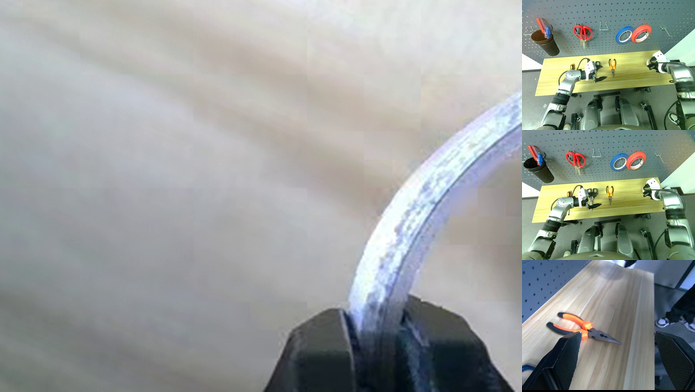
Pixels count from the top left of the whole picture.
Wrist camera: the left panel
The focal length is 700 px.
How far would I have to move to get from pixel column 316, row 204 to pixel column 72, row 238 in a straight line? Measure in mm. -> 62
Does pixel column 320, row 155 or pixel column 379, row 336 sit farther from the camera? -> pixel column 320, row 155
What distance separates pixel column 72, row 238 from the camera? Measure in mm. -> 179
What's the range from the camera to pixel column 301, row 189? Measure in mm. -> 172
